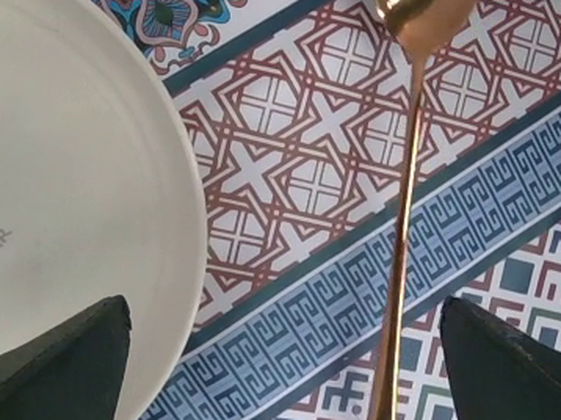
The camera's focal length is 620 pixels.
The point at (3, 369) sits 98 mm from the camera.
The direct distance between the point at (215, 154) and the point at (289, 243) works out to 47 mm.
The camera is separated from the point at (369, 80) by 252 mm.
